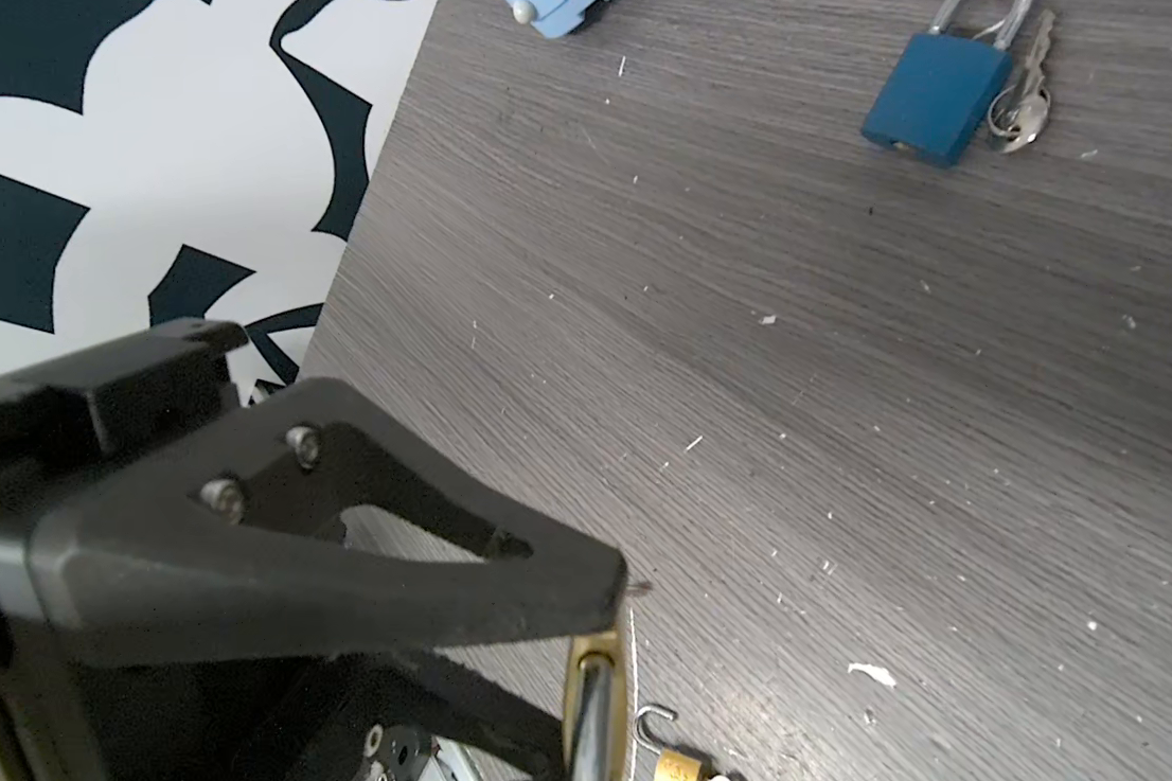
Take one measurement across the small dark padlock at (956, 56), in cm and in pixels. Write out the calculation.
Physical size ≈ 3.6 cm
Opposite edges: (916, 33), (1002, 84)
Apparent size = sqrt((1002 - 916)^2 + (84 - 33)^2) = 100 px
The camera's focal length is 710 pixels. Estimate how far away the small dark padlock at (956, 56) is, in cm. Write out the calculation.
Depth = focal length * physical size / apparent size = 710 * 3.6 / 100 = 25.6 cm
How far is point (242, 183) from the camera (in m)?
0.59
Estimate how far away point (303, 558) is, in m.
0.10
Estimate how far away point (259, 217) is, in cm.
60.9
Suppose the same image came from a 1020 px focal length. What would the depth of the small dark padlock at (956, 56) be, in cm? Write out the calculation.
Depth = focal length * physical size / apparent size = 1020 * 3.6 / 100 = 36.7 cm
